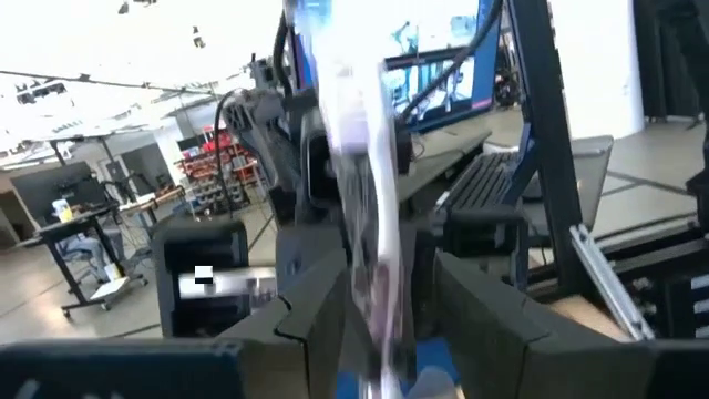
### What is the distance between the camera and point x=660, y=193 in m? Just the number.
2.74

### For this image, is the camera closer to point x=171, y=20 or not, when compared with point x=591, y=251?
Nope

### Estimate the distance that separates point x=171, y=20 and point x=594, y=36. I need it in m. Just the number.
4.68

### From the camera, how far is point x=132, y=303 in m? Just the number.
3.51

